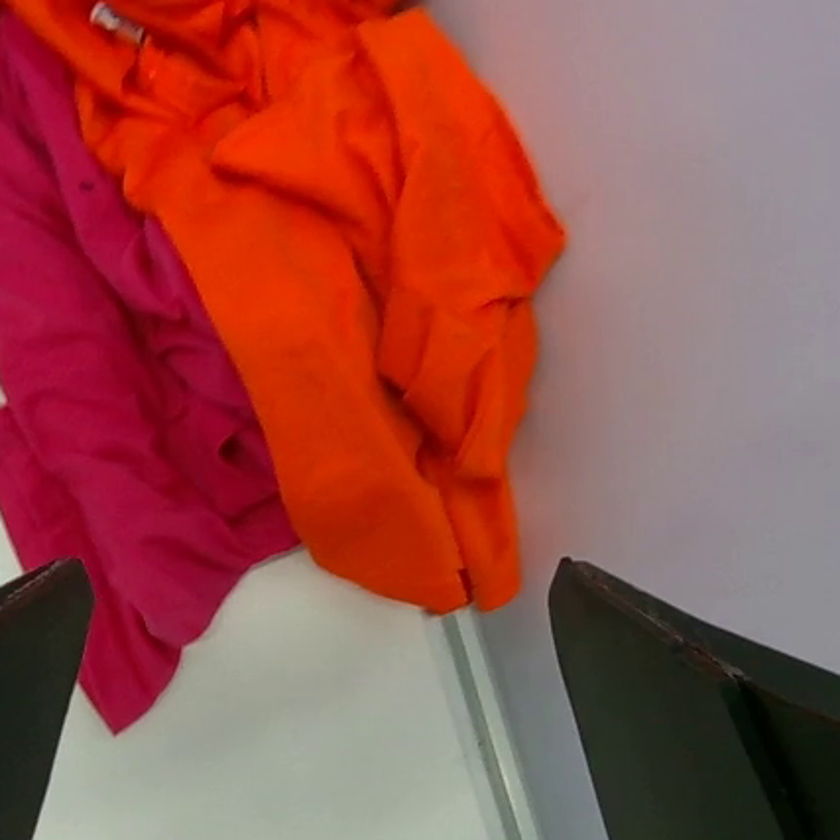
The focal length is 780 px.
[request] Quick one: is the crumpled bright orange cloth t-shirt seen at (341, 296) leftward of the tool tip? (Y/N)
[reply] N
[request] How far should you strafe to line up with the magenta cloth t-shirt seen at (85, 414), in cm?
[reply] 10.0 left
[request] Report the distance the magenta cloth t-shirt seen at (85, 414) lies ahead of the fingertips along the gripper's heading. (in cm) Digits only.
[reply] 15.6
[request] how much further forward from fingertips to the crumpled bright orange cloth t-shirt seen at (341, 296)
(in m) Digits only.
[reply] 0.201
